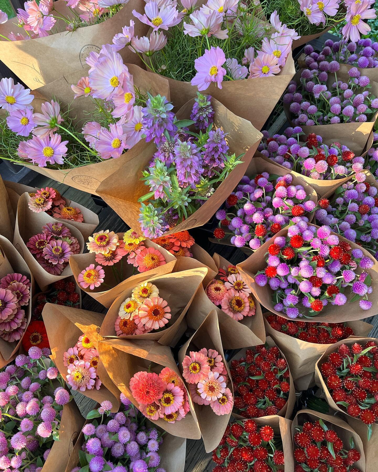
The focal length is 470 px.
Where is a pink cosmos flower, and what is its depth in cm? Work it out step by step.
Pixel: (108, 75)
Edges: (98, 97), (117, 52)
Span in pixels = √((117 - 98)² + (97 - 52)²) = 49 px
Actual span ≈ 7.8 cm
Depth = focal length · actual span / span in pixels = 470 · 7.8 / 49 = 74.8 cm
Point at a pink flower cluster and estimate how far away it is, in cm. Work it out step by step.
Pixel: (115, 255)
Edges: (79, 273), (157, 249)
Span in pixels = √((157 - 79)² + (273 - 249)²) = 82 px
Actual span ≈ 14.7 cm
Depth = focal length · actual span / span in pixels = 470 · 14.7 / 82 = 84.3 cm
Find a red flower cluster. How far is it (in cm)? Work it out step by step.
Pixel: (311, 330)
Edges: (267, 321), (351, 335)
Span in pixels = √((351 - 267)² + (335 - 321)²) = 85 px
Actual span ≈ 15.2 cm
Depth = focal length · actual span / span in pixels = 470 · 15.2 / 85 = 84.0 cm
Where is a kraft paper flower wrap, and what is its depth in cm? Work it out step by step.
Pixel: (139, 162)
Edges: (111, 206), (258, 131)
Span in pixels = √((258 - 111)² + (206 - 131)²) = 165 px
Actual span ≈ 28.1 cm
Depth = focal length · actual span / span in pixels = 470 · 28.1 / 165 = 80.0 cm
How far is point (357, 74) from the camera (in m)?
1.027
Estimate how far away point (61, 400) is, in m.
0.787
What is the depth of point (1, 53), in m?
0.858
